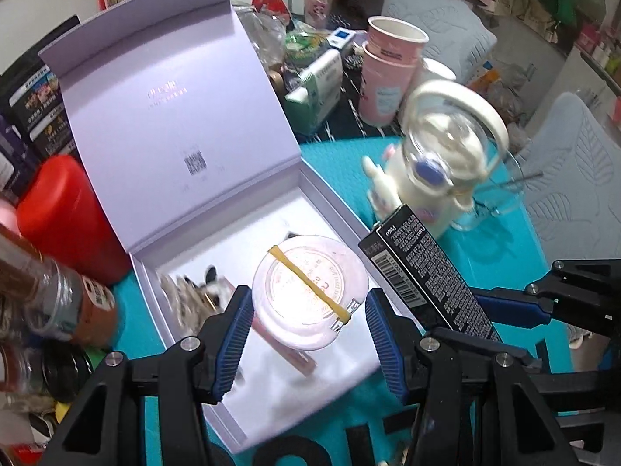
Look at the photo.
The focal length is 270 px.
[request] i wonder if the round pink-white compact is wider than 10 cm
[reply] No.
[request] If I'm looking through this camera, how far away is the round pink-white compact? Answer in a sentence.
[reply] That's 11.6 cm.
[request] Which is further into the scene, the open lavender box or the hair clip? Answer in a sentence.
[reply] It would be the open lavender box.
